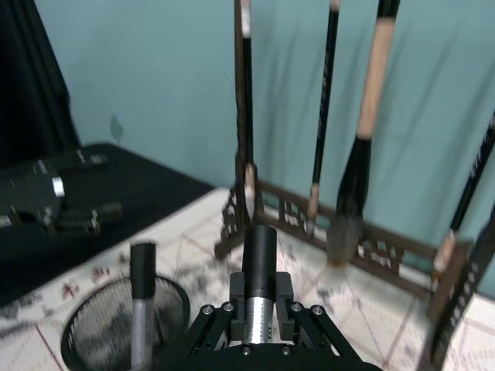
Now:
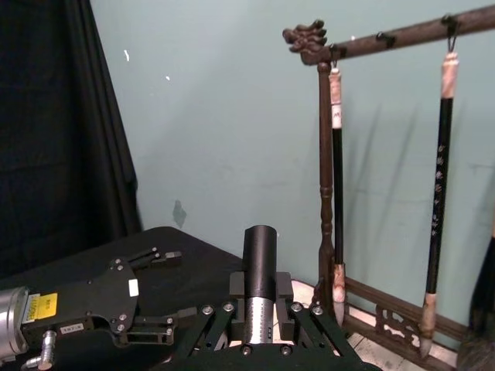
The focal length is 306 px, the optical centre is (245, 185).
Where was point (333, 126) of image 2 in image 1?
[243, 36]
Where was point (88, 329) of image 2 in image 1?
[16, 224]
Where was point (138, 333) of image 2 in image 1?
[65, 226]
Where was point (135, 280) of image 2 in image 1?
[59, 179]
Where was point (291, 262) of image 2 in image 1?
[222, 171]
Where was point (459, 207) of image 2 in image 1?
[356, 118]
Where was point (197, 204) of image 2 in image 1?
[133, 117]
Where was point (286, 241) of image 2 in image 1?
[217, 152]
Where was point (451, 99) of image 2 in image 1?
[337, 12]
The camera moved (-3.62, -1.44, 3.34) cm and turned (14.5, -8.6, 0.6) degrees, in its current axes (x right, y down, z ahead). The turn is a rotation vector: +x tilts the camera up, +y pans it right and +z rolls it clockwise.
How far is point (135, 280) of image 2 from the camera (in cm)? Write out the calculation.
In image 1: (59, 179)
Lens distortion: small
Corrected for the turn = (59, 179) rotated by (-14.5, 8.6, -0.6) degrees = (114, 257)
Disparity in y = 257 - 280 = -23 px
Pixels from centre = 257 - 185 = 72 px
Depth = (focal length × move down - pixels from centre × move ahead) / disparity = (306 × (-1.44) - 72 × 3.34) / (-23) = (-440.64 - 240.48) / (-23) = -681.12 / (-23) = 29.6 cm
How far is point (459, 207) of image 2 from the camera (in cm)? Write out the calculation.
In image 1: (356, 118)
Lens distortion: small
Corrected for the turn = (356, 118) rotated by (-14.5, 8.6, -0.6) degrees = (408, 193)
Disparity in x = 408 - 459 = -51 px
Pixels from centre = 408 - 245 = 163 px
Depth = (focal length × move right - pixels from centre × move ahead) / disparity = (306 × (-3.62) - 163 × 3.34) / (-51) = (-1107.72 - 544.42) / (-51) = -1652.14 / (-51) = 32.4 cm
